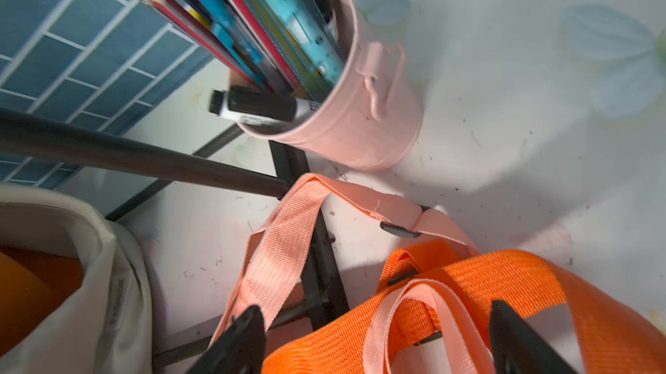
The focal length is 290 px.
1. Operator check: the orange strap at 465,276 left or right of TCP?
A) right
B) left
A
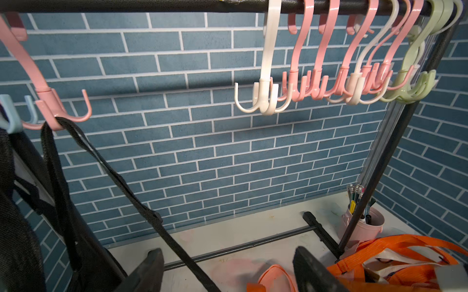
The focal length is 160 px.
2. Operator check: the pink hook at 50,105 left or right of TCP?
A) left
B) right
A
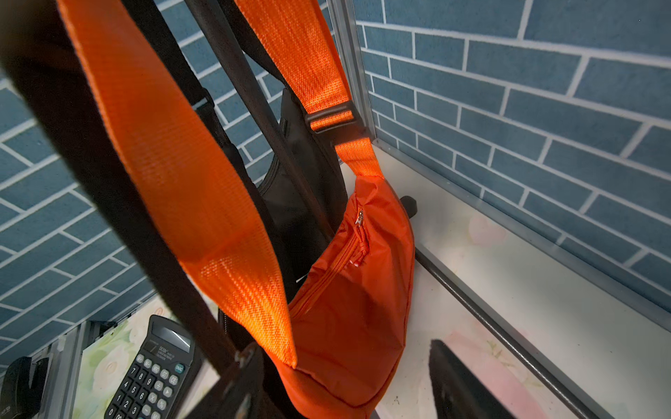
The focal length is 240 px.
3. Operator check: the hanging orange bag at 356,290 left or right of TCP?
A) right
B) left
A
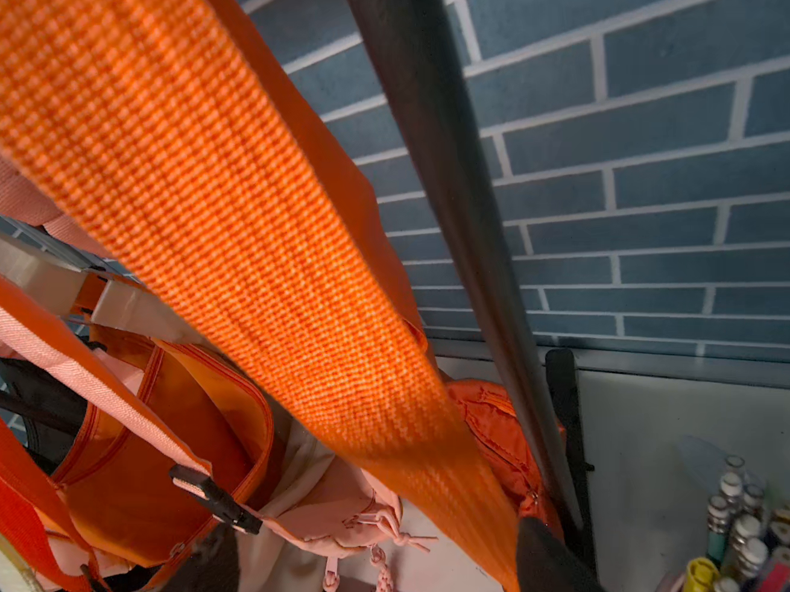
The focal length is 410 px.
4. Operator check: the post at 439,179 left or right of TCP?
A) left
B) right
B
